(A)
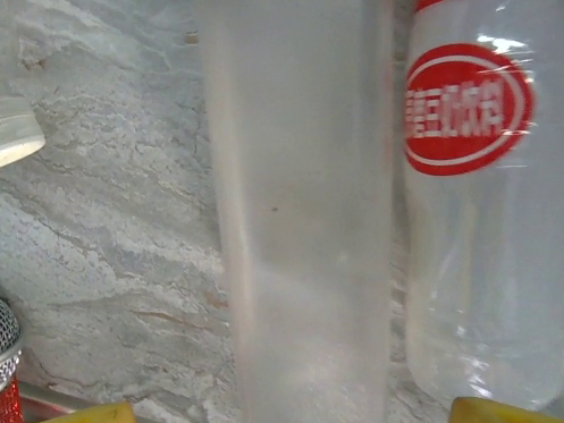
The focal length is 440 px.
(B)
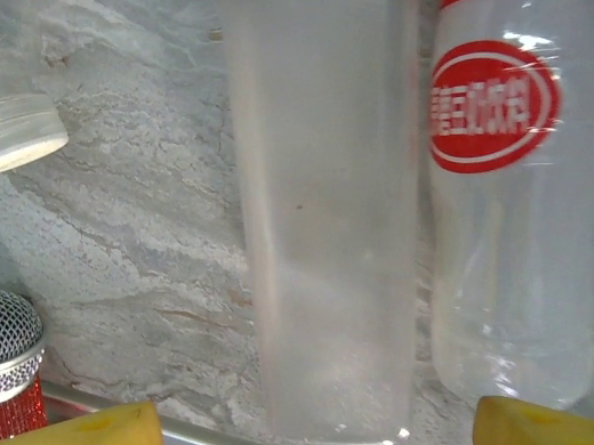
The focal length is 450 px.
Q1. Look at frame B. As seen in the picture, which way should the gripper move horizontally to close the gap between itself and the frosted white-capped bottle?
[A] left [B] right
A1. B

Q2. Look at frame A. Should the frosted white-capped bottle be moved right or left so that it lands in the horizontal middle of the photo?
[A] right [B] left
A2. B

